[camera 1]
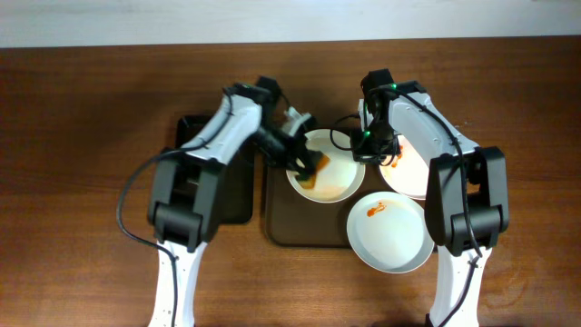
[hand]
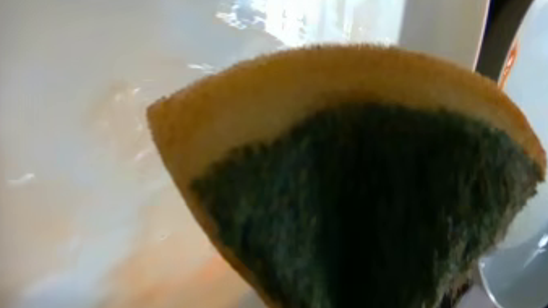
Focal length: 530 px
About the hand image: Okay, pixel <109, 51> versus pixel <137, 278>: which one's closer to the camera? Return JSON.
{"estimate": "pixel <109, 51>"}
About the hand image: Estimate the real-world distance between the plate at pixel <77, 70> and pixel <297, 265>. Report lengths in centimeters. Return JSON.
{"estimate_cm": 6.8}
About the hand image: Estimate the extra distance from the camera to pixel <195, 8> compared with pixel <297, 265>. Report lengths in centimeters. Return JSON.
{"estimate_cm": 6.0}
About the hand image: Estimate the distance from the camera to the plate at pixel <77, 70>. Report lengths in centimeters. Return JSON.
{"estimate_cm": 11.1}
